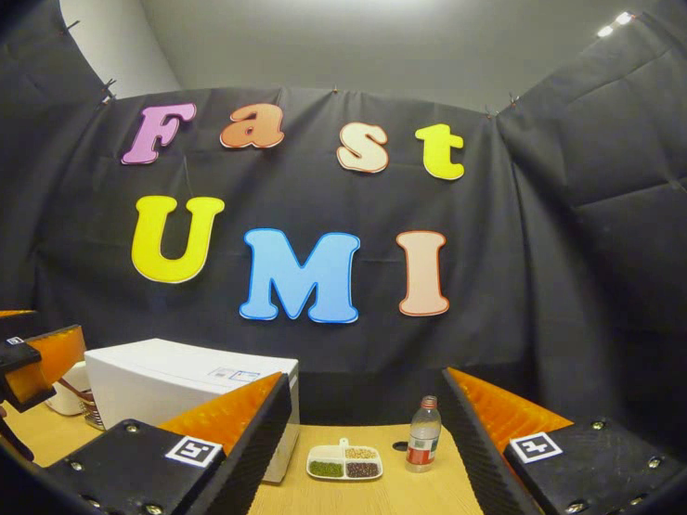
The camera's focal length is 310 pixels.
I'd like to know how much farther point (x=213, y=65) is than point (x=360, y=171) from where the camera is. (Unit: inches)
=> 37.5 inches
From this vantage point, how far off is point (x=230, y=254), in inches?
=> 34.1 inches
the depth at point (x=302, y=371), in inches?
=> 31.1 inches
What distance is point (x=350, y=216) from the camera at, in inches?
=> 35.2 inches
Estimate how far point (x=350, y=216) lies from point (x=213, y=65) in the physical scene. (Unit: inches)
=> 91.6 inches
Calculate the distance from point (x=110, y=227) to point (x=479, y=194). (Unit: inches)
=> 52.1 inches
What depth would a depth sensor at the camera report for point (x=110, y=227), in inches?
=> 33.3 inches
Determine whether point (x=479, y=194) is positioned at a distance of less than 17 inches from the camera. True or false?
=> false
